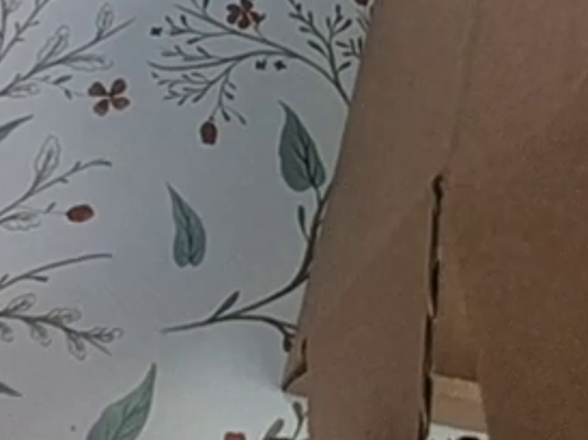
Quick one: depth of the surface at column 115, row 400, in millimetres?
204 millimetres
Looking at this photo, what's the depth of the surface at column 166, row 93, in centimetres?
24.1 centimetres
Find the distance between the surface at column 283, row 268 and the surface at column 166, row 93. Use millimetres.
70 millimetres
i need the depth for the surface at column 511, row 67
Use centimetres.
7.1 centimetres
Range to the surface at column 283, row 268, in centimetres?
22.5 centimetres
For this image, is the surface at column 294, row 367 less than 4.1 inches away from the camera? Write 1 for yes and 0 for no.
0
